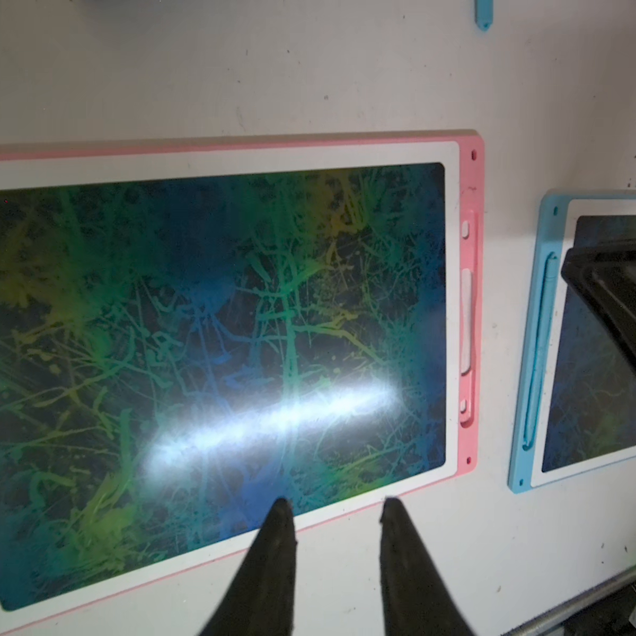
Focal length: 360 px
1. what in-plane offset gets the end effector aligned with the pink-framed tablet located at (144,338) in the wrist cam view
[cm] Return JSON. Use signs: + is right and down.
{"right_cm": -8.4, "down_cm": -1.0}
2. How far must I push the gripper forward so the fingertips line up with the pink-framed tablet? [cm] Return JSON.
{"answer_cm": 7.2}
